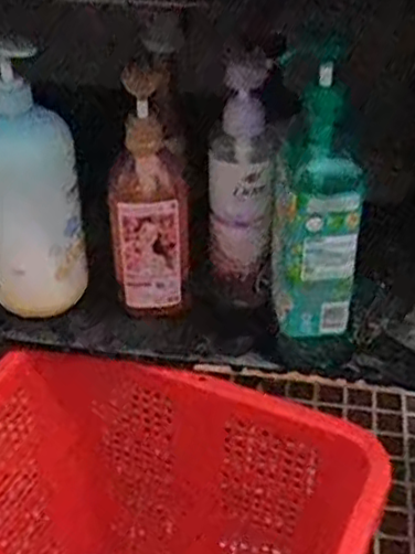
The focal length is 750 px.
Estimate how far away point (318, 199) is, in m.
0.59
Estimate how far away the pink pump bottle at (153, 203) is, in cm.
67.1
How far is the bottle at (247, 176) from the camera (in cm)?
66.0
